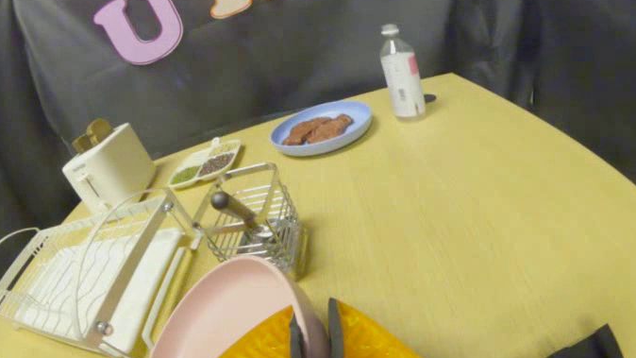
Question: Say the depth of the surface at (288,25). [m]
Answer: 0.735 metres

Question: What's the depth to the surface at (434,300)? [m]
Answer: 0.255 metres

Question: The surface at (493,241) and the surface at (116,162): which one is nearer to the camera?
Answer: the surface at (493,241)

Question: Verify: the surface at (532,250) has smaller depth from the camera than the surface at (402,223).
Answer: yes

